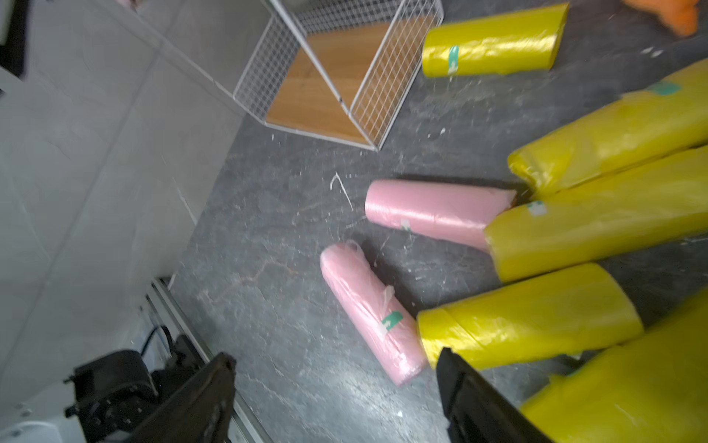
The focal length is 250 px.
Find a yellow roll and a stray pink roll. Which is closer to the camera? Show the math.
Yellow roll: at (569, 311), depth ≈ 16.6 cm
Stray pink roll: at (384, 323), depth ≈ 22.7 cm
Comparison: 16.6 < 22.7
Closer to the camera: yellow roll
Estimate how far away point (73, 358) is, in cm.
52.7
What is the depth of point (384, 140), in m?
0.34
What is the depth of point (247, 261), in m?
0.43
